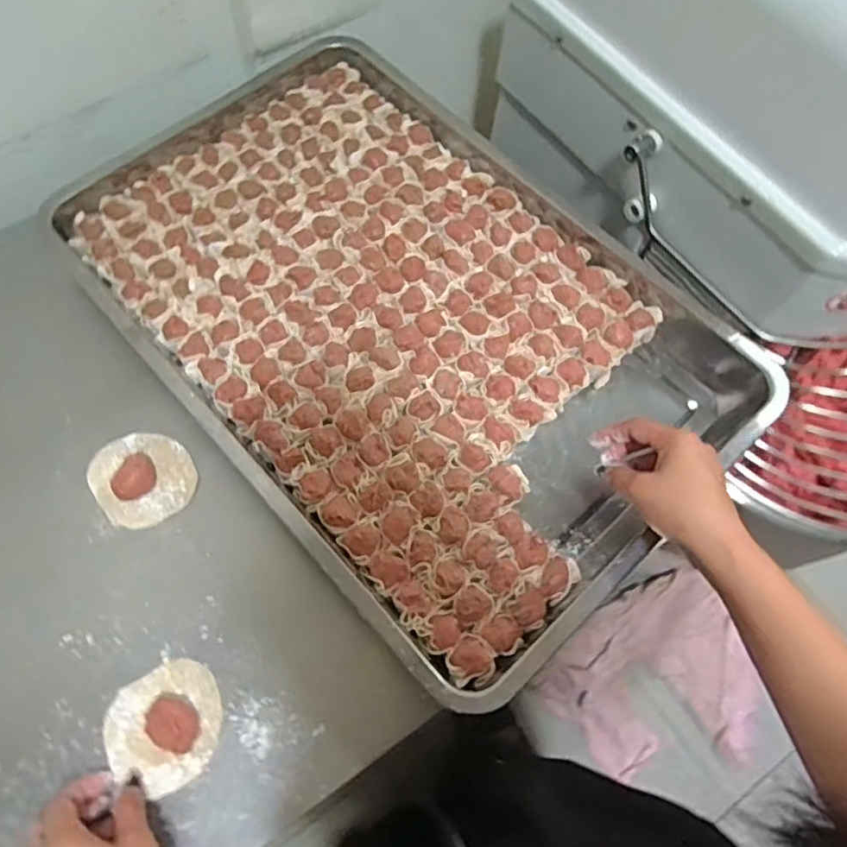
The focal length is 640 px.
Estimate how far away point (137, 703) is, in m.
0.45
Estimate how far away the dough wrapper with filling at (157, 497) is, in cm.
53.8
